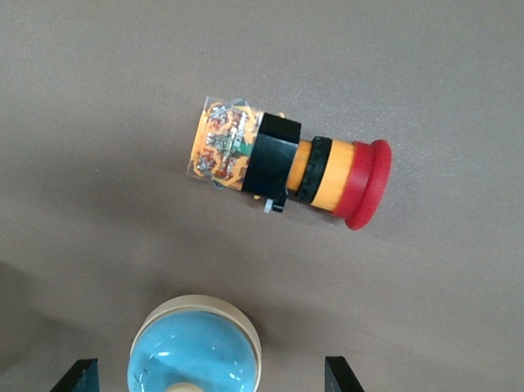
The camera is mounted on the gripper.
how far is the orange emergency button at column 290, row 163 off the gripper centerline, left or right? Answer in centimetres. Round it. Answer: Right 3 cm
